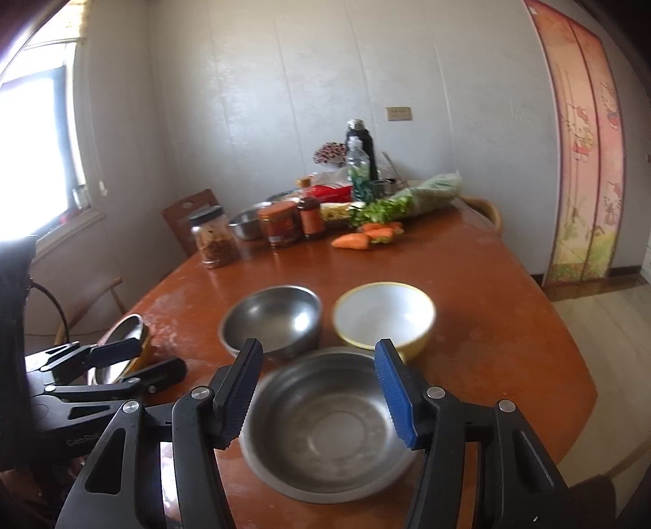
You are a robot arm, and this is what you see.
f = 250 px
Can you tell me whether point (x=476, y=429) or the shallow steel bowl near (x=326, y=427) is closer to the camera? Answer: Point (x=476, y=429)
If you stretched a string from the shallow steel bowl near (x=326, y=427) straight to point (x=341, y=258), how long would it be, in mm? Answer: 350 millimetres
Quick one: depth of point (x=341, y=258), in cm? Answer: 50.3 centimetres
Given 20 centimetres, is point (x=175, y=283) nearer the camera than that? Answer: No
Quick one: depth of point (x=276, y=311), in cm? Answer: 31.0 centimetres
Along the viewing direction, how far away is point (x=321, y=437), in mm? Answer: 196 millimetres
